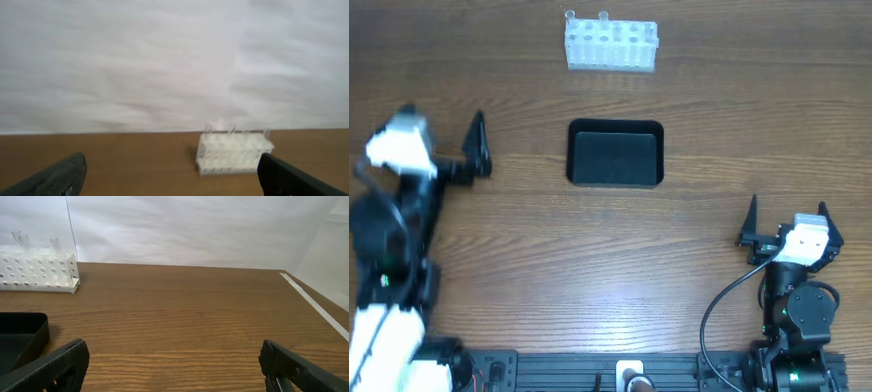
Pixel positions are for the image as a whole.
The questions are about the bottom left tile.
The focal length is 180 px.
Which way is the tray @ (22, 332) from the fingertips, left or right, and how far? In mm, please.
left 269

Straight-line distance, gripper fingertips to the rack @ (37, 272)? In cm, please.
44.4

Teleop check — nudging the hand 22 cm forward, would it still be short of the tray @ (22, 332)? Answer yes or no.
No.

